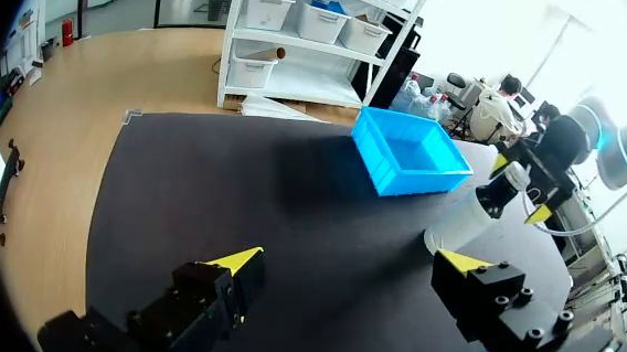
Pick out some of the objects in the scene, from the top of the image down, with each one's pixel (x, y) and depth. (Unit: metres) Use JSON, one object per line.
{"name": "white plastic bin", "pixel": [315, 23], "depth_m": 1.173}
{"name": "white plastic bin", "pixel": [358, 34], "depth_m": 1.295}
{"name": "white metal shelf", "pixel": [288, 36], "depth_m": 1.176}
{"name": "white plastic bin", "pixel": [245, 73], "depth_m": 1.293}
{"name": "black office chair", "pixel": [455, 80], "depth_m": 2.113}
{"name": "white metal shelf", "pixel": [286, 81], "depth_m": 1.570}
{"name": "blue plastic basket", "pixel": [402, 153], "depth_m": 0.508}

